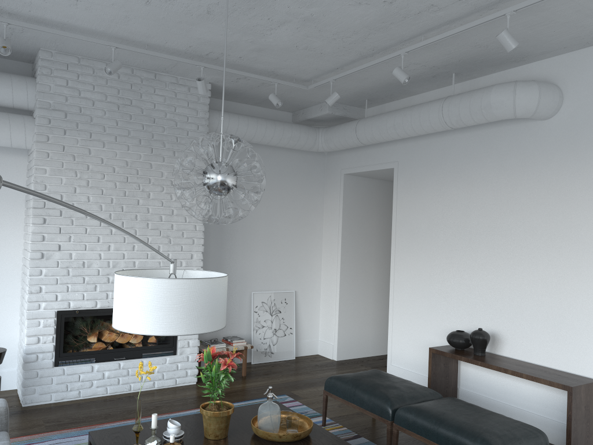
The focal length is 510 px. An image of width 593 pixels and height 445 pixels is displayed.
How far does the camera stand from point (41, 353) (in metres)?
4.66

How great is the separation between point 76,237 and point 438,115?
11.7 feet

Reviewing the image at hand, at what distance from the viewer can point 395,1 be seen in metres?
3.45

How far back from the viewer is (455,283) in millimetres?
5124

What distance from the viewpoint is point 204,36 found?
4208 mm

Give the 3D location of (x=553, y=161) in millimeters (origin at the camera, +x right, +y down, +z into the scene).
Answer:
(2164, -509, 4316)

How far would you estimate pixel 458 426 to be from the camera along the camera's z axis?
326 cm

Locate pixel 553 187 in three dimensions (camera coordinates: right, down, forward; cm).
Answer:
(216, -29, 431)

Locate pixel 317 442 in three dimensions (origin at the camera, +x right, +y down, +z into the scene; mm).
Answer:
(122, 1308, 3056)

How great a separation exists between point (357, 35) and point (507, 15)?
1138 millimetres

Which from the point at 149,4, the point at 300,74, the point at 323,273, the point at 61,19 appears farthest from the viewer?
the point at 323,273

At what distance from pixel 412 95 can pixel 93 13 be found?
134 inches

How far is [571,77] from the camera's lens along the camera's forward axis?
13.8ft

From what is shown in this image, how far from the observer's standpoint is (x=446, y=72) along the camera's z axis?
4874mm

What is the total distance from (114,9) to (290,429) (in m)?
3.16

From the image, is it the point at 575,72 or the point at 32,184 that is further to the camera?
the point at 32,184

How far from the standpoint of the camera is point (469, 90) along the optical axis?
508 centimetres

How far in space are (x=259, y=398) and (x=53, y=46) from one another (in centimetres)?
378

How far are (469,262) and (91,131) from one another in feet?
12.6

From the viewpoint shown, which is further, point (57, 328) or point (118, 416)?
point (57, 328)

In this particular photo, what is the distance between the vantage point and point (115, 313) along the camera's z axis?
6.18ft

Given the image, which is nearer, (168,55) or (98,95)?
(168,55)

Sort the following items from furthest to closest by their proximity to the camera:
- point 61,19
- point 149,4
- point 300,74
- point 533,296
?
point 300,74
point 533,296
point 61,19
point 149,4
